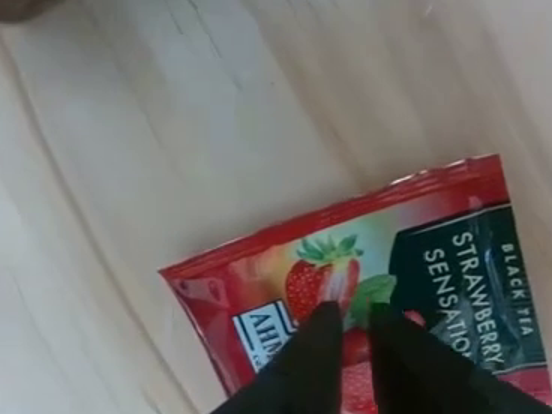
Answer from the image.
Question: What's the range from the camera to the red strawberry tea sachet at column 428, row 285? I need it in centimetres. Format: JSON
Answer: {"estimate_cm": 10.1}

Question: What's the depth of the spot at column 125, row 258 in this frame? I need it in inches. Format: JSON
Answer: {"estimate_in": 4.3}

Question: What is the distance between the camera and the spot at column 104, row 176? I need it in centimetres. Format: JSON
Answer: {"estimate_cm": 10.6}

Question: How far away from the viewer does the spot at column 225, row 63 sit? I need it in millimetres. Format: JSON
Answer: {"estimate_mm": 100}

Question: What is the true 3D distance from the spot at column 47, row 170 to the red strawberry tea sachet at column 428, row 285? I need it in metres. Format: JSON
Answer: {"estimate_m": 0.084}

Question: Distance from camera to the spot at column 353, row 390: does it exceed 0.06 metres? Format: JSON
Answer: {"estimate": true}

